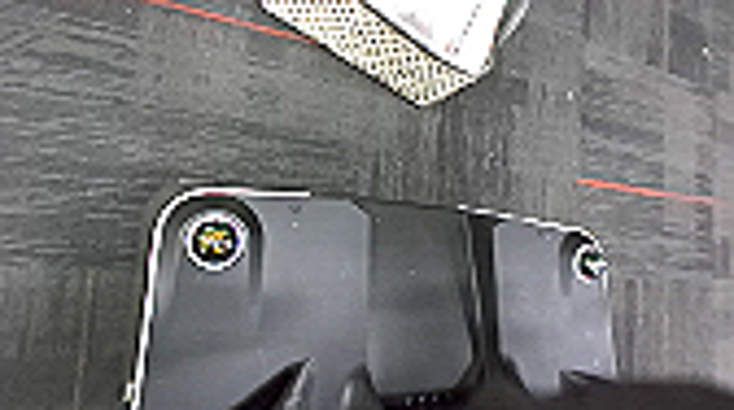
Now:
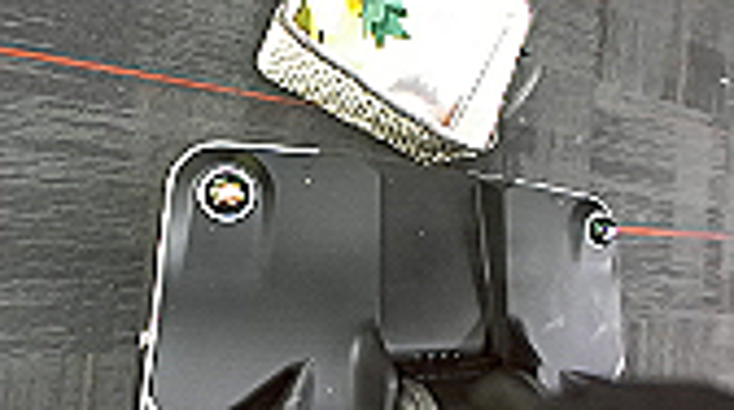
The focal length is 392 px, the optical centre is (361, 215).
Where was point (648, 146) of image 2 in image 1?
[636, 107]
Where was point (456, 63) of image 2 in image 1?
[450, 1]
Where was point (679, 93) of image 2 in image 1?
[663, 60]
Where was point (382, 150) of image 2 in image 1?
[382, 93]
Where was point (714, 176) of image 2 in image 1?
[700, 141]
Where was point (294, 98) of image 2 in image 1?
[294, 32]
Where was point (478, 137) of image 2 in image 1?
[474, 61]
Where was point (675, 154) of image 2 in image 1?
[662, 117]
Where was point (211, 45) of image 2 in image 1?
out of view
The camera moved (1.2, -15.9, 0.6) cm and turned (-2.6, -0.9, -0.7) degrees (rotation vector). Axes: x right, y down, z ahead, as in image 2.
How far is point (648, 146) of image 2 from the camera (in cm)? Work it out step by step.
Match in image 1: (636, 107)
Lens distortion: small
With the camera's turn undone = (636, 107) rotated by (2.6, 0.9, 0.7) degrees = (651, 90)
Disparity in y = 90 - 146 = -56 px
Pixels from centre = 90 - 215 = -125 px
Depth = (focal length * move down - pixels from centre * move ahead) / disparity = (392 * (-15.9) - (-125) * 0.6) / (-56) = (-6232.8 - (-75)) / (-56) = -6157.8 / (-56) = 110.0 cm
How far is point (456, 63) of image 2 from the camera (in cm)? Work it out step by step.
Match in image 1: (450, 1)
Lens distortion: small
With the camera's turn undone = (450, 1) rotated by (2.6, 0.9, 0.7) degrees = (462, -22)
Disparity in y = -22 - 63 = -85 px
Pixels from centre = -22 - 215 = -237 px
Depth = (focal length * move down - pixels from centre * move ahead) / disparity = (392 * (-15.9) - (-237) * 0.6) / (-85) = (-6232.8 - (-142.2)) / (-85) = -6090.6 / (-85) = 71.7 cm
